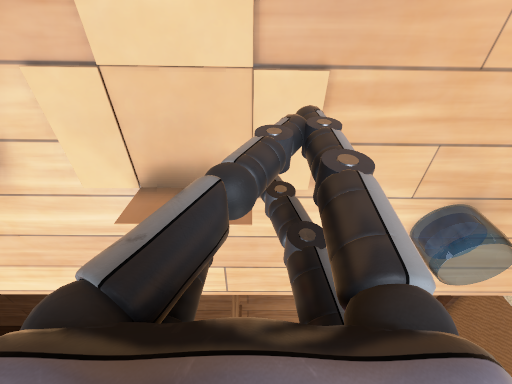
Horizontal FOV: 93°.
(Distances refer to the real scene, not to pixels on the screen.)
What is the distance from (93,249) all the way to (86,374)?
0.565m

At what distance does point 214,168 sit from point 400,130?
1.137ft

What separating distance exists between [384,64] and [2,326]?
3616 mm

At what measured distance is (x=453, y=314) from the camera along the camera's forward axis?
194.1 centimetres

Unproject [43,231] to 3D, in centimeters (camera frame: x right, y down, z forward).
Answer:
(-40.3, 7.5, 45.9)

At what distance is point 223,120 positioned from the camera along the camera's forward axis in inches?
12.62

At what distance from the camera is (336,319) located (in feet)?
0.247

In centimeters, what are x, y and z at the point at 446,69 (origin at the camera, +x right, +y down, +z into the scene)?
(22.8, -14.7, 28.9)

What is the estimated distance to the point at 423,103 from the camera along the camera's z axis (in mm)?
314

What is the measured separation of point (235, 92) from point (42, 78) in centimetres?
22.7

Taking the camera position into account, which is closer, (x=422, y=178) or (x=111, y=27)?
(x=111, y=27)

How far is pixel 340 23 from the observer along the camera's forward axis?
0.856 ft

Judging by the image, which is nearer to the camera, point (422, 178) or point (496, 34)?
point (496, 34)

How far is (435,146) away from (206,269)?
39.2 centimetres

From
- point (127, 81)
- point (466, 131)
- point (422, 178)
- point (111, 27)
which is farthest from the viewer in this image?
point (422, 178)

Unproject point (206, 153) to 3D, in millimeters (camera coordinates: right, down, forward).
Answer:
(-72, -56, 351)

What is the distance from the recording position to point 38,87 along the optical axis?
0.956ft

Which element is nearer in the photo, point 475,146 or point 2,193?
point 475,146

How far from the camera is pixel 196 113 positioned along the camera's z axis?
12.38 inches

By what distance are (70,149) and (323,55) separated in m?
0.361

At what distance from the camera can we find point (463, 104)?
315 millimetres

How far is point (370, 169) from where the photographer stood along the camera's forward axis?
0.077 meters

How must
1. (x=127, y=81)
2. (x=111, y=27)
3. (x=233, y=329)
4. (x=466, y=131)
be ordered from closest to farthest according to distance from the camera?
(x=233, y=329), (x=111, y=27), (x=127, y=81), (x=466, y=131)
